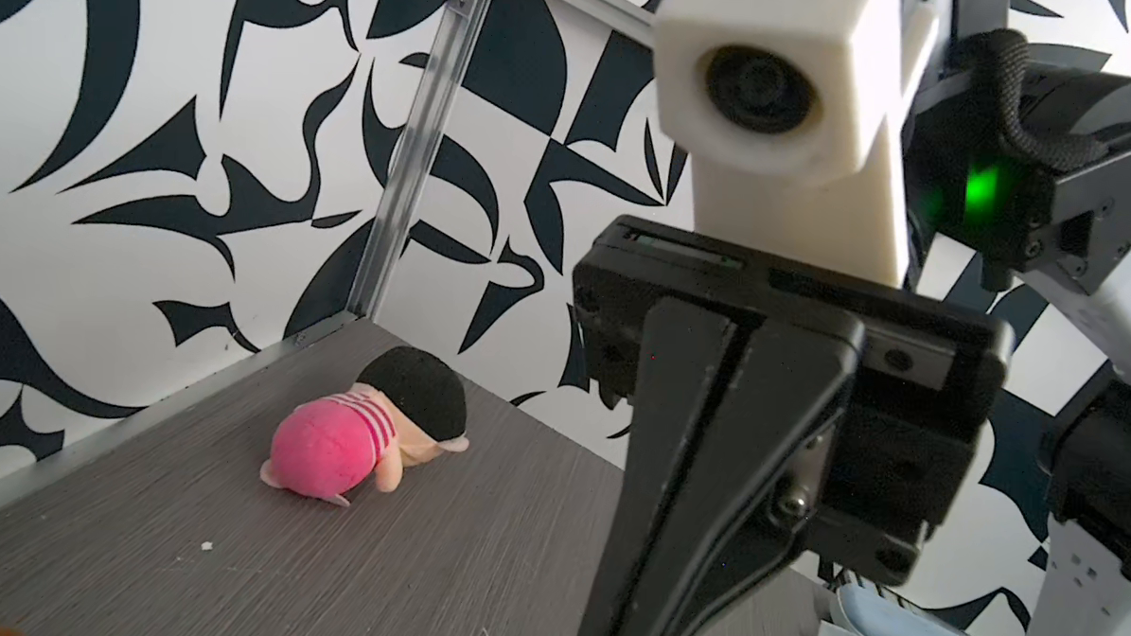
Query: If the two vertical halves of the frame changed places, would the pink plush doll be found to the right of the centre line? Answer in JSON.
Result: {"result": "yes"}
Query: For someone facing the lens head-on, which arm, left or right, would have to reach across their body to touch the pink plush doll? Answer in JSON.
Result: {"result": "left"}
